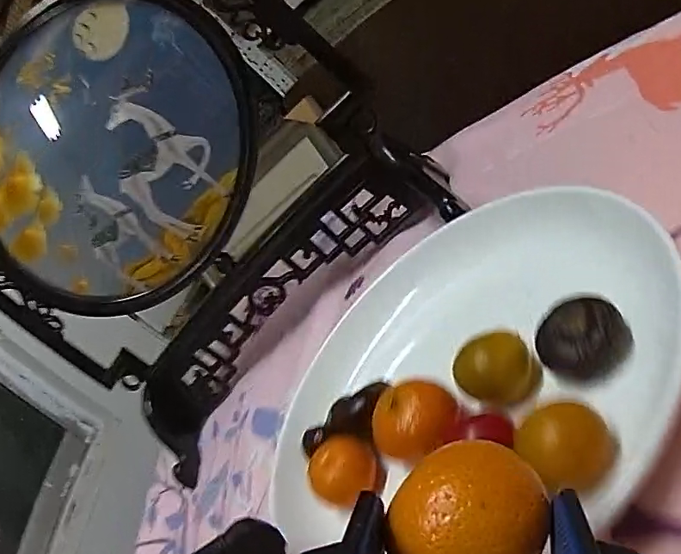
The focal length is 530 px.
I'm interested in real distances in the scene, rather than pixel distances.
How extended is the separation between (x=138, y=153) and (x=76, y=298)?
0.513 ft

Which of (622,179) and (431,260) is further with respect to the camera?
(431,260)

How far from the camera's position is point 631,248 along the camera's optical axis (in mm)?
222

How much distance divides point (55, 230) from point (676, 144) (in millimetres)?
515

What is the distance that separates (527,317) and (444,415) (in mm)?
78

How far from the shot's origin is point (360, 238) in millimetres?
490

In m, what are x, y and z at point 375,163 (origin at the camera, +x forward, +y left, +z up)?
(0.447, -0.027, 0.097)

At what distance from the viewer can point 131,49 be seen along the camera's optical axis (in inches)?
15.91

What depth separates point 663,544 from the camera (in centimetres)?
14.1

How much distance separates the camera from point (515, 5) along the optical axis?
90.9 centimetres

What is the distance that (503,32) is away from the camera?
0.95m

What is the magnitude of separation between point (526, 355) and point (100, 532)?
1.31 m

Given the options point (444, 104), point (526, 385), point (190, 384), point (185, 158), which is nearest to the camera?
point (526, 385)

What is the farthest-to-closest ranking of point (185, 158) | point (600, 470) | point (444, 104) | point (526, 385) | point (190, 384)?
point (444, 104) → point (190, 384) → point (185, 158) → point (526, 385) → point (600, 470)

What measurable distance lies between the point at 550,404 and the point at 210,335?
40.5 cm

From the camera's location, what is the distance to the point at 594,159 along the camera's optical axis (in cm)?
33.3

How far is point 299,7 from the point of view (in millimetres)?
1099

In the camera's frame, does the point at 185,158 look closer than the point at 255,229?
Yes

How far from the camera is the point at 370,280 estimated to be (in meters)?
0.47

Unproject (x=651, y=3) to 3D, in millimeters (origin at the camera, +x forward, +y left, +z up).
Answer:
(784, -533, 553)

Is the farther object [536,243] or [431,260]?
[431,260]

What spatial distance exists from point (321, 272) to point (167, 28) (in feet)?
0.94

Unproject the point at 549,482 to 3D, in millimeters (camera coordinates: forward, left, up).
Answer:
(167, -73, -72)
